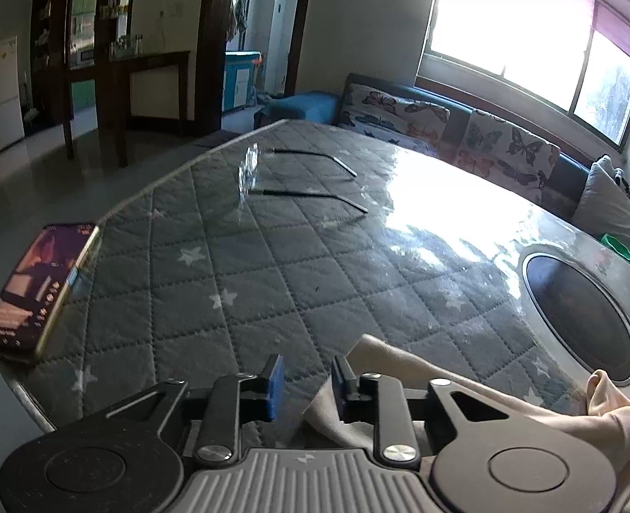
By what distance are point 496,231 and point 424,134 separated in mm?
1469

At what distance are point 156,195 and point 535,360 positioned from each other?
44.4 centimetres

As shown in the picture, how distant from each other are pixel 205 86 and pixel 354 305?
2.636 meters

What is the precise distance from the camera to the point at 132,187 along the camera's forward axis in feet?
5.883

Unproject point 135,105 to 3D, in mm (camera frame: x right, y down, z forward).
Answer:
(-1653, -1458, 2391)

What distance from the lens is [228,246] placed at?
285 millimetres

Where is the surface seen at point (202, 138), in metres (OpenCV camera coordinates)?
(-0.963, -1.036, 2.494)

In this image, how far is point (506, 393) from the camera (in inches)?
7.88

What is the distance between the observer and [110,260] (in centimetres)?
24.8

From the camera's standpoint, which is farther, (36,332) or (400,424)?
(36,332)

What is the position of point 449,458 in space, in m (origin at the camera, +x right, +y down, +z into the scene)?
(0.029, 0.041, 0.052)

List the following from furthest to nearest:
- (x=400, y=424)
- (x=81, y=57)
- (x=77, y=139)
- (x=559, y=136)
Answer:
(x=81, y=57) → (x=77, y=139) → (x=559, y=136) → (x=400, y=424)

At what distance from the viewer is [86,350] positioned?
175 mm

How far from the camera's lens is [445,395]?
0.079 meters

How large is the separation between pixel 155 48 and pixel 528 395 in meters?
3.015

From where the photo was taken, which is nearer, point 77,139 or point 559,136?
point 559,136

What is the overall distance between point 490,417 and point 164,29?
2.965 metres

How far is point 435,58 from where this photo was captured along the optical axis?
2052mm

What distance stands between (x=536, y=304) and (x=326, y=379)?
27.7 centimetres

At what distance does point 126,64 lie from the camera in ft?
6.314

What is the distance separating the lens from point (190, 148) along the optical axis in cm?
232.8

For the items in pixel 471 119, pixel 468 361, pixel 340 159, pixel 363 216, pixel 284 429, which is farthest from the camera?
pixel 471 119

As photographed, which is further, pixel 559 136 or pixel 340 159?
pixel 559 136
